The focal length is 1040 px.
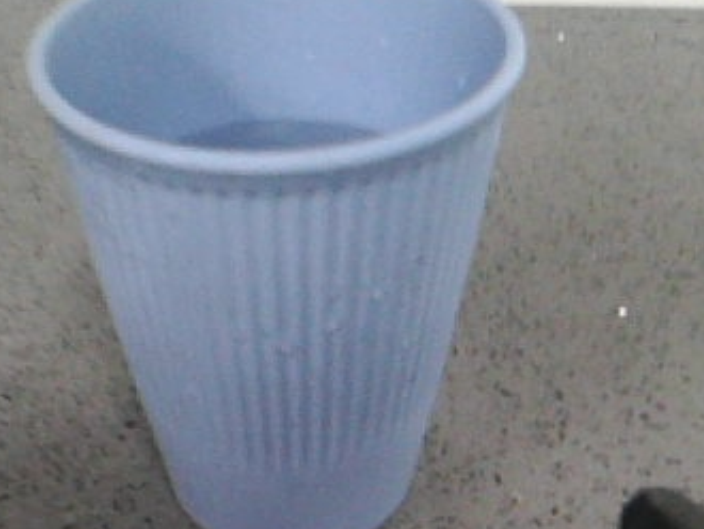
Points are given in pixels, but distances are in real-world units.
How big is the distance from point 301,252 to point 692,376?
0.486ft

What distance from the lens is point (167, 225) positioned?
0.156 meters

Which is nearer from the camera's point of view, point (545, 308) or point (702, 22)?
point (545, 308)

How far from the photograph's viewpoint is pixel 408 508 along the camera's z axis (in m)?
0.232

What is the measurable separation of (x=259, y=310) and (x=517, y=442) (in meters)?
0.106

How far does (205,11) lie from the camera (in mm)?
202

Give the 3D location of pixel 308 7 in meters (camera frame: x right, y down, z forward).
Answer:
(-0.009, -0.051, 0.208)

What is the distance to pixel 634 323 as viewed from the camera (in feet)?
0.933

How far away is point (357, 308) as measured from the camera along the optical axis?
0.549ft

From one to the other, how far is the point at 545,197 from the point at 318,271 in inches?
7.35

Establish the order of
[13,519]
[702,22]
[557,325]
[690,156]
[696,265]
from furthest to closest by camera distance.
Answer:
[702,22] > [690,156] > [696,265] > [557,325] > [13,519]

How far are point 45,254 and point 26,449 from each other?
0.262ft

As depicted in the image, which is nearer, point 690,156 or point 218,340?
point 218,340

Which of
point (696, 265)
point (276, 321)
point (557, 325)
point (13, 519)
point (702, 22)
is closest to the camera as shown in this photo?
point (276, 321)

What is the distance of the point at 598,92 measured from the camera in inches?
15.08

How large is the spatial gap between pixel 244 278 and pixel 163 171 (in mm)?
22

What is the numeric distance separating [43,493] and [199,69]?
0.340ft

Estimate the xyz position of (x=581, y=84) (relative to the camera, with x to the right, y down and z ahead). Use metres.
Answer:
(0.083, -0.065, 0.387)

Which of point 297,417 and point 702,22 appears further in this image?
point 702,22

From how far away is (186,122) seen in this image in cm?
20.4

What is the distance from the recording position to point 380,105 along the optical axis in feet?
0.696

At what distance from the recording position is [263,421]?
18.5 cm

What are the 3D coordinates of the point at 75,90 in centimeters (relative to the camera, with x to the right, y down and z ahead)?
(-4.9, -3.1, 18.5)
